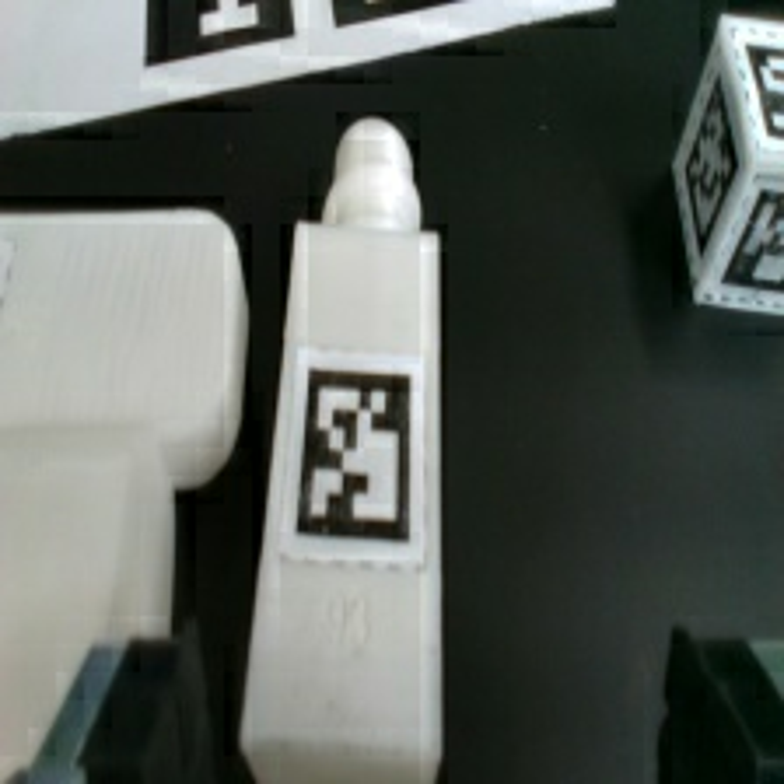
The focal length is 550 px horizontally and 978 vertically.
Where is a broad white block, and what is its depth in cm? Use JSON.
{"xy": [344, 666], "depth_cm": 8.6}
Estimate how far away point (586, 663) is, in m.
0.118
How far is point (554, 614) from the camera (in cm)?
12.1
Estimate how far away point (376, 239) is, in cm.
11.4
